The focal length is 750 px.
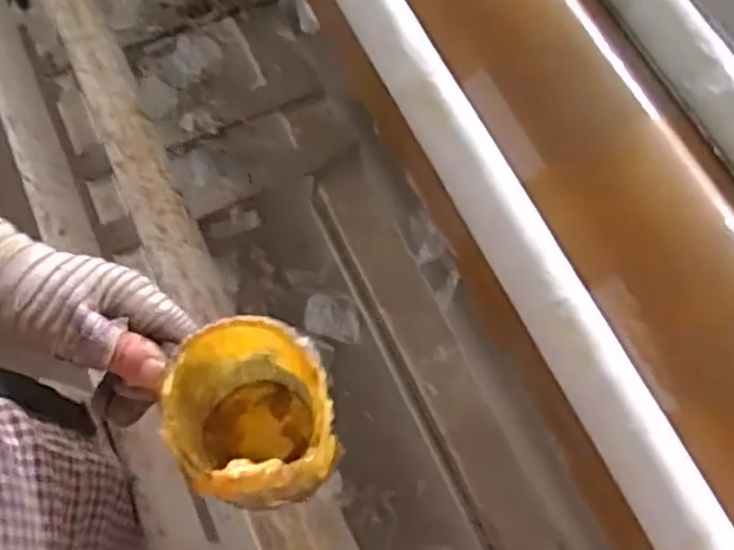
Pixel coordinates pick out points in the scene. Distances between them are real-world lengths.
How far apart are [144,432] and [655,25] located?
0.53 meters

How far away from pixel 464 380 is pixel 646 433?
2.797 ft

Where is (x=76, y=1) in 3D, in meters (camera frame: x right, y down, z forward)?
(-0.261, -0.245, 0.673)

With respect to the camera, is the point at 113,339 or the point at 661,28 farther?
the point at 661,28

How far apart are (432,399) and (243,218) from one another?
50.7cm

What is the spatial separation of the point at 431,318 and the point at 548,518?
0.37 m

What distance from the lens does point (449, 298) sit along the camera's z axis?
135.7 centimetres

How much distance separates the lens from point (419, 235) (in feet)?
4.43

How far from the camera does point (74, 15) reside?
67.0 cm

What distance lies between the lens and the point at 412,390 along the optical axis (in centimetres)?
128.1

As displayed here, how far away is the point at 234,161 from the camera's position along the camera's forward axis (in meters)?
1.49

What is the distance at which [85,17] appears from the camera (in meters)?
0.67

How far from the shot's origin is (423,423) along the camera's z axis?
4.157 feet

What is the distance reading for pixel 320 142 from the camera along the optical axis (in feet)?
4.62

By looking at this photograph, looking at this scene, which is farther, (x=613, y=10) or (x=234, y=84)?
(x=234, y=84)

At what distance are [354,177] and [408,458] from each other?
512mm

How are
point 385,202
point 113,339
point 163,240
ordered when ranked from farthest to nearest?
point 385,202
point 163,240
point 113,339

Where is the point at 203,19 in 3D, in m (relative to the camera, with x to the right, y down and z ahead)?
(-0.304, -0.475, 1.395)

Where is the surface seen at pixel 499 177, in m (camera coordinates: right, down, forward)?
(0.079, -0.058, 0.449)

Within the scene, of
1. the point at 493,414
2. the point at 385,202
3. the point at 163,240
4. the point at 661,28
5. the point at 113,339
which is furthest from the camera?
the point at 385,202

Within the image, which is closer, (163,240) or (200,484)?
(200,484)

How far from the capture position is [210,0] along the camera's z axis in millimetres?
1407

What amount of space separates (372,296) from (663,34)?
2.832ft
